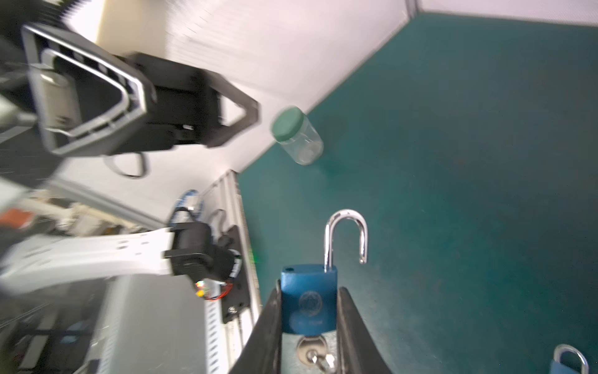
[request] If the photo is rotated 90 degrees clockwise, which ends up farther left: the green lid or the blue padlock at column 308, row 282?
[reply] the blue padlock
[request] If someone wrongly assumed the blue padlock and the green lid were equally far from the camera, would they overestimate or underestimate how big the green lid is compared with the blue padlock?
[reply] underestimate
